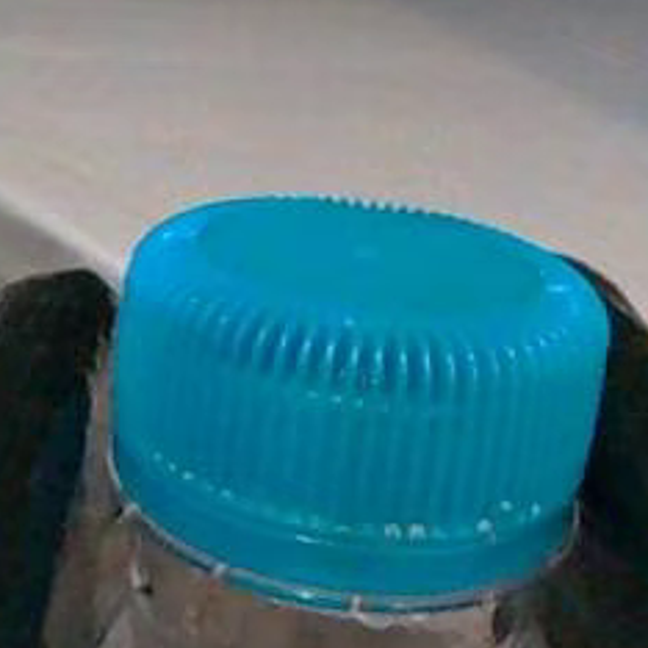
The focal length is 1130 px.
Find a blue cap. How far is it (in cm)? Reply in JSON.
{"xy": [361, 375], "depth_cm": 6.1}
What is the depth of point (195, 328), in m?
0.066
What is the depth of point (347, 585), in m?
0.064
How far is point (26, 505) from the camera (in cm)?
6.3
